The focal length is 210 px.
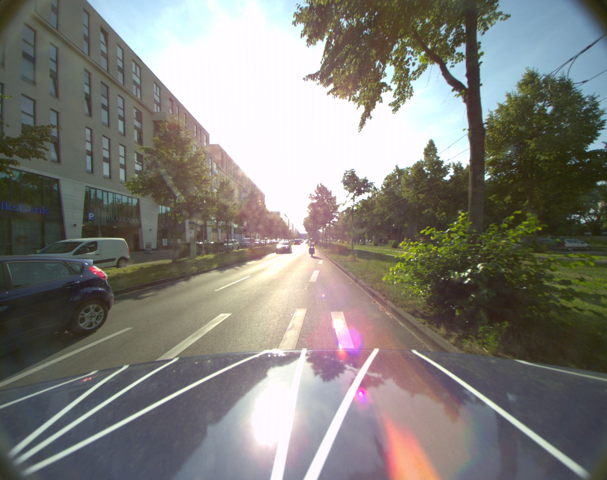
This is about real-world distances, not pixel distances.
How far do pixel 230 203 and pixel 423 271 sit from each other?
2287 cm

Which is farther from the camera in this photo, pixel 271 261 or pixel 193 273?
pixel 271 261

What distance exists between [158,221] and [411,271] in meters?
36.6

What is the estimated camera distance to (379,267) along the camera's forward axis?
9.83 m

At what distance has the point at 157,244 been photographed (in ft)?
103

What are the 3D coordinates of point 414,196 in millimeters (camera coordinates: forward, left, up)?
(23050, -11898, 4929)

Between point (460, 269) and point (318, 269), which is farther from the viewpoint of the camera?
point (318, 269)

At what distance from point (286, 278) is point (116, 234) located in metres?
31.3

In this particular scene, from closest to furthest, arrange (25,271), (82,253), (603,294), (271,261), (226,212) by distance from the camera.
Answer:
(25,271) < (603,294) < (82,253) < (271,261) < (226,212)

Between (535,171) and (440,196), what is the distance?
7.36m

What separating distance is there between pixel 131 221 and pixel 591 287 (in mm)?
36662

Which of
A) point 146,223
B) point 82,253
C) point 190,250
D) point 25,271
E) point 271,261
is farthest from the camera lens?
point 146,223

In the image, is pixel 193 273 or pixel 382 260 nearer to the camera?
pixel 193 273

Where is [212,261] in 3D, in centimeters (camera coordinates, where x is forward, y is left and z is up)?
(1621, 699, -145)

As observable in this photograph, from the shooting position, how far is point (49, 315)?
326 cm

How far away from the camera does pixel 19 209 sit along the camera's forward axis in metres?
16.3

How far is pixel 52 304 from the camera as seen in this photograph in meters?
3.30

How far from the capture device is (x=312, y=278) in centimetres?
952

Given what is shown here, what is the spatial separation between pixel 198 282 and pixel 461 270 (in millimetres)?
9567

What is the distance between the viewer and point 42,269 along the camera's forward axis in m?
3.41

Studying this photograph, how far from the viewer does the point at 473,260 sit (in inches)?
149

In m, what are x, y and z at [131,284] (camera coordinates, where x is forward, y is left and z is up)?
(8.13, 6.59, -1.60)

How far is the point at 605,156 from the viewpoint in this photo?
11310 mm
